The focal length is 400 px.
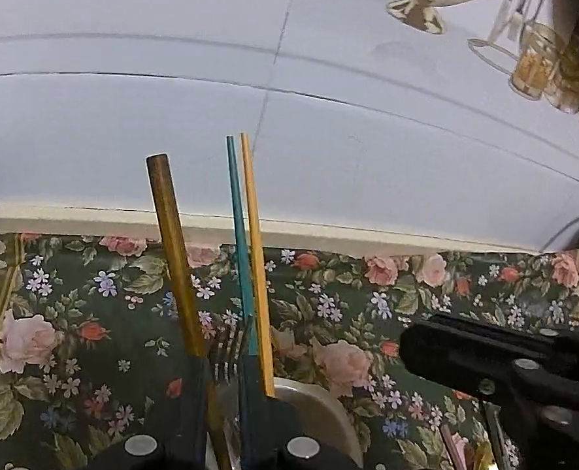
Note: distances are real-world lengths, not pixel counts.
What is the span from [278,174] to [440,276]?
23.2 centimetres

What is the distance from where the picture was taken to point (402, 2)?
25.9 centimetres

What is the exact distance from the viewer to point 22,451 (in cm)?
19.5

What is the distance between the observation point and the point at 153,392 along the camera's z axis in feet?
0.87

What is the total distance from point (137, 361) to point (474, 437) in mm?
308

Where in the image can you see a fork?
[227,350]

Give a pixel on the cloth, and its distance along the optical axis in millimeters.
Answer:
(96, 369), 262 millimeters

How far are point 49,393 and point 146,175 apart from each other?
19.2cm

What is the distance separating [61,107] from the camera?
0.26 metres

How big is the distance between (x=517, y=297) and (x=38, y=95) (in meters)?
0.54

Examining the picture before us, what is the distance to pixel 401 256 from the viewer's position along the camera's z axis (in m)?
0.43

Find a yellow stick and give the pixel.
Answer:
[254, 251]

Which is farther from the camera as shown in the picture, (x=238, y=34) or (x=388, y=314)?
(x=388, y=314)

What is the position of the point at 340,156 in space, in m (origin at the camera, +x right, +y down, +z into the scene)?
(0.045, -0.069, 0.347)

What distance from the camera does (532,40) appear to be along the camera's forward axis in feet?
0.95

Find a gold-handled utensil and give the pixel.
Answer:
(170, 251)

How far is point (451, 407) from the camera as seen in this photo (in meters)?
0.33

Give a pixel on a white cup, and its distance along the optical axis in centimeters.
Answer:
[325, 421], 19.8 centimeters

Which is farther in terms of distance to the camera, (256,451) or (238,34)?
(238,34)

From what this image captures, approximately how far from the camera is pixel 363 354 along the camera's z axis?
345 millimetres

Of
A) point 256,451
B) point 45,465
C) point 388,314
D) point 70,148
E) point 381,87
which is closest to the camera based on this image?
point 256,451

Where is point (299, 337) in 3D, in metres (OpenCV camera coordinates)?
(0.010, 0.089, 0.344)
